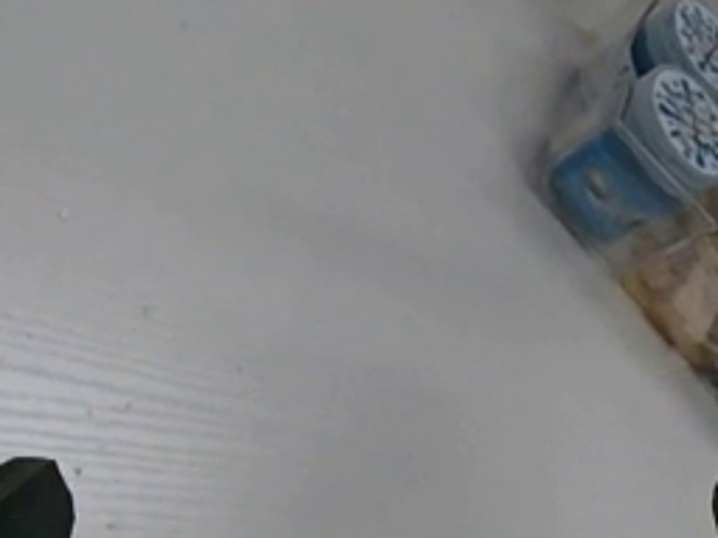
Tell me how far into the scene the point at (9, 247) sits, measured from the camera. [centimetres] 34.7 centimetres.
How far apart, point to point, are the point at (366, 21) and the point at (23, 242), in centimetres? Roughly 21.7 centimetres.
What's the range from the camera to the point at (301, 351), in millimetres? Maybe 412 millimetres.
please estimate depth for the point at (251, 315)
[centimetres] It's 40.1 centimetres away.
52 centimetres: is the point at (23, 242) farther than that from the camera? No
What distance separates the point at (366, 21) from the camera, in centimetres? Approximately 50.9 centimetres.
